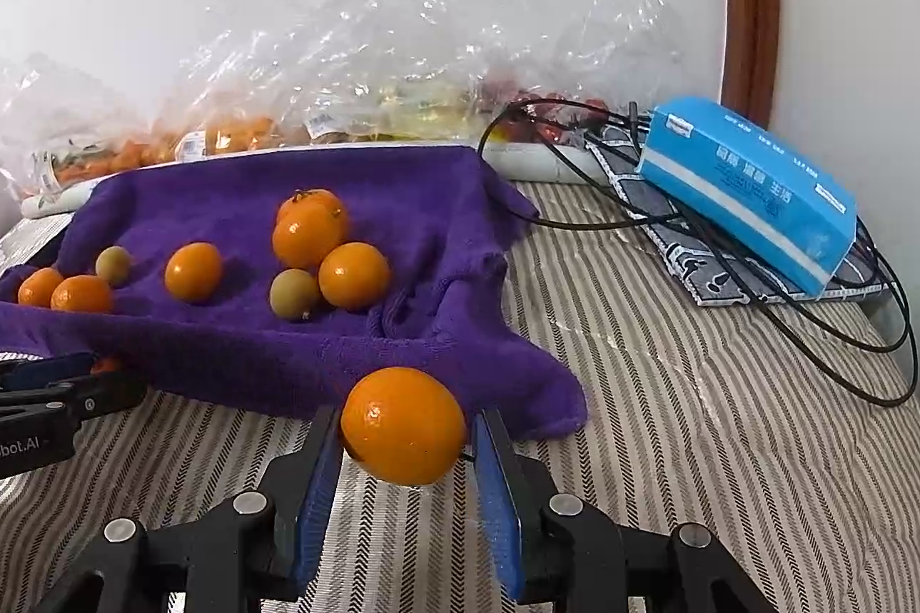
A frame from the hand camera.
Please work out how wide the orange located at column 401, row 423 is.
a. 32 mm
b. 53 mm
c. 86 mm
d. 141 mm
a.
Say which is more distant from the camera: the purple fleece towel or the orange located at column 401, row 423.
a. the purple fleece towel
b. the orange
a.
